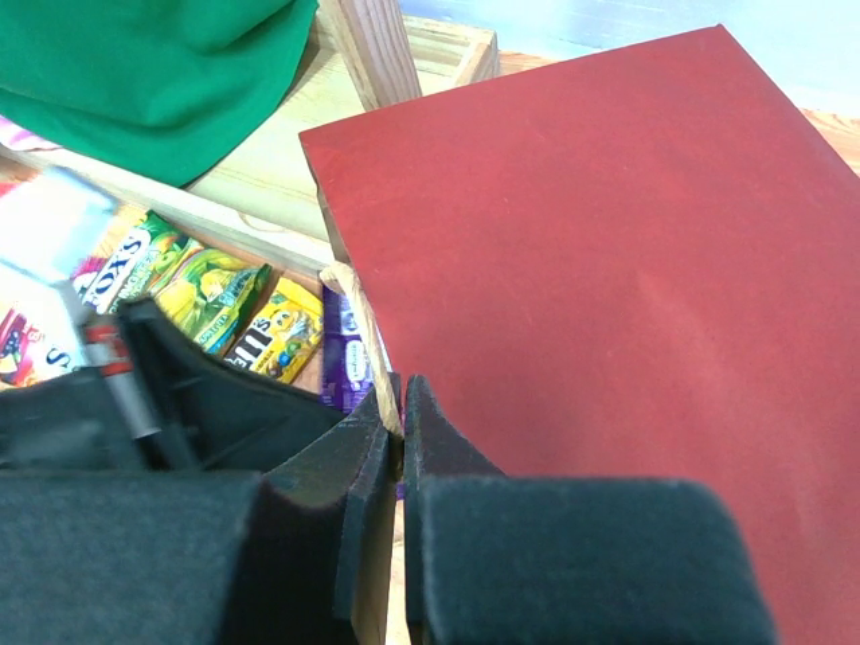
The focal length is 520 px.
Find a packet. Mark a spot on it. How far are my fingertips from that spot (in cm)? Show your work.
Where the fingertips would meet: at (403, 388), depth ≈ 14.9 cm
Packet: at (278, 341), depth ≈ 40.0 cm
Forward = object depth - fingertip depth = 40.0 - 14.9 = 25.1 cm
Right of the fingertips ≈ -10.6 cm
Down from the fingertips ≈ -0.2 cm
Total distance = sqrt(forward^2 + right^2 + down^2) = sqrt(25.1^2 + (-10.6)^2 + (-0.2)^2) = 27.2 cm
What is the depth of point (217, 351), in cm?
41.1
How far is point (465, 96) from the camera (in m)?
0.274
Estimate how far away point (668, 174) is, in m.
0.235
